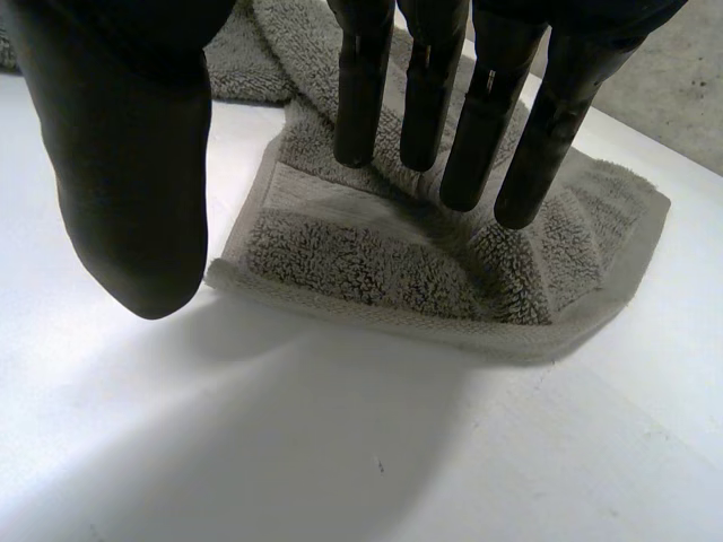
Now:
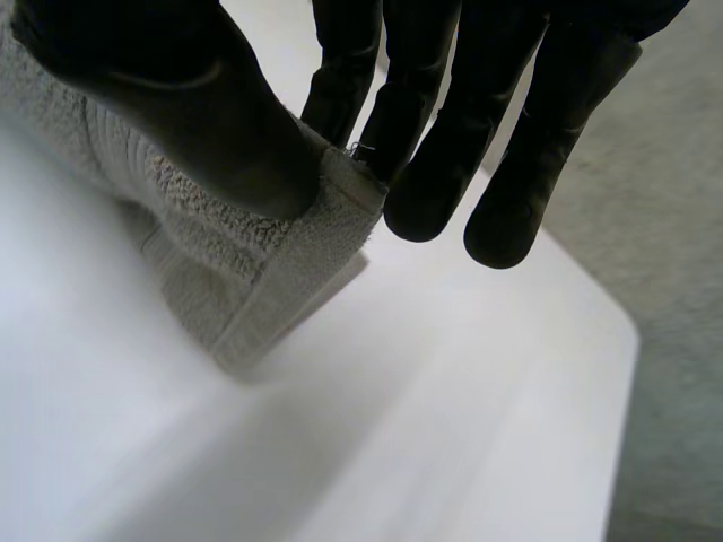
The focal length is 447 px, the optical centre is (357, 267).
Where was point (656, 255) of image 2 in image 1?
out of view
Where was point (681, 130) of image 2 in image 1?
out of view
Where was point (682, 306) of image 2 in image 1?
out of view
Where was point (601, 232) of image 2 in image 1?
out of view
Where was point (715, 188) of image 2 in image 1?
out of view
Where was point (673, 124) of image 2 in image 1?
out of view
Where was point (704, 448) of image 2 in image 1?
out of view
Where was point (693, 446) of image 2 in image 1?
out of view
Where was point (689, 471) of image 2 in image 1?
out of view
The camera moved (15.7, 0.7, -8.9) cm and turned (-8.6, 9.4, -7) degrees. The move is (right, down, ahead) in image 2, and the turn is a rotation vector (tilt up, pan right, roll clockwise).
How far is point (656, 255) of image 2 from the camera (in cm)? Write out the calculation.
Same point in image 1: out of view, so can't triangulate
Estimated depth ≈ 61.0 cm
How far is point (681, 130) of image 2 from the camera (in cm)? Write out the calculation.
Same point in image 1: out of view, so can't triangulate
Estimated depth ≈ 54.6 cm
